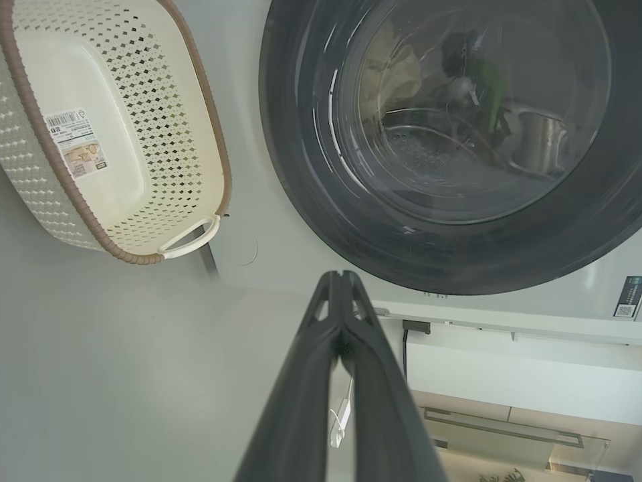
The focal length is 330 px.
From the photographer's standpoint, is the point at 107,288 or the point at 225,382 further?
the point at 225,382

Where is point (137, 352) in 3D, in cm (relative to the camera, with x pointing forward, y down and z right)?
(54.9, 18.4, -30.1)

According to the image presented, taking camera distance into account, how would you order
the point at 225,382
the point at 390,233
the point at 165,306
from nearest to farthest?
the point at 390,233, the point at 165,306, the point at 225,382

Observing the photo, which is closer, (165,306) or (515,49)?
(515,49)

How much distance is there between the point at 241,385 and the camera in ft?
2.81

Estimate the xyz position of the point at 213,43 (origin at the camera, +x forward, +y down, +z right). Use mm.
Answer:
(409, -250, -136)

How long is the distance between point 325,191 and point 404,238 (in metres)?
0.13

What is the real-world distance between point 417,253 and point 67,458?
21.49 inches

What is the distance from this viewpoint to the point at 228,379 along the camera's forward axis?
0.80m

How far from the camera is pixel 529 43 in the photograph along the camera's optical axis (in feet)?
1.09

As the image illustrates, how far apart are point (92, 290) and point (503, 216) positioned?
0.57 m

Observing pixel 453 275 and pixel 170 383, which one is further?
pixel 170 383

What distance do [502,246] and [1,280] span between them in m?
0.59

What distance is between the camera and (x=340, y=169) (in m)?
0.46

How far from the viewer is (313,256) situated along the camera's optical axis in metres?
0.53

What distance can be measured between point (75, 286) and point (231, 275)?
9.02 inches

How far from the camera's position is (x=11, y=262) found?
376 millimetres

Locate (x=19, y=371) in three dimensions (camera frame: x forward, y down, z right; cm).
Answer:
(38.5, 15.3, -35.4)

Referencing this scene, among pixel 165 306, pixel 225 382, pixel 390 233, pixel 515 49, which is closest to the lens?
pixel 515 49

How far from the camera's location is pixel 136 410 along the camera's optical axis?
548 millimetres

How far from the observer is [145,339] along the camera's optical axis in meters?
0.56

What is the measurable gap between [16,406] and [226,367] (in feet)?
1.45

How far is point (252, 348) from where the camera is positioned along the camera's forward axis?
906mm
